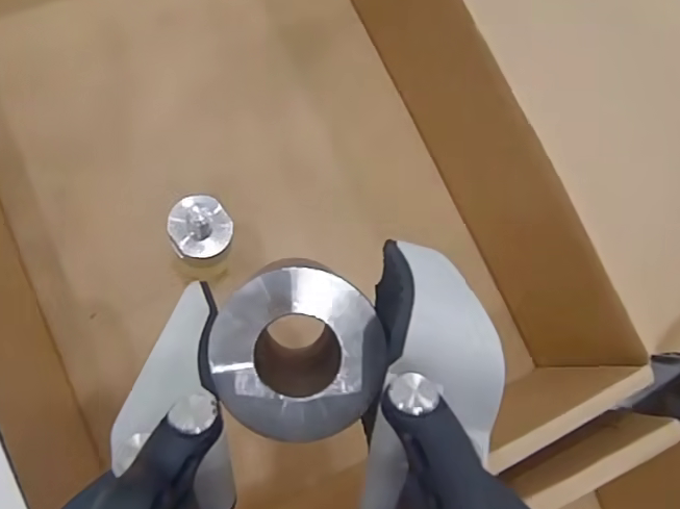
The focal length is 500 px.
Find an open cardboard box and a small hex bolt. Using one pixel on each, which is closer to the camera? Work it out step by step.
Open cardboard box: at (9, 71), depth ≈ 23.6 cm
Small hex bolt: at (200, 227), depth ≈ 18.9 cm
Depths: 18.9 < 23.6
Closer: small hex bolt
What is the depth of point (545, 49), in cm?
21.8
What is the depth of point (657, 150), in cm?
24.2
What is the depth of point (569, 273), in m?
0.203
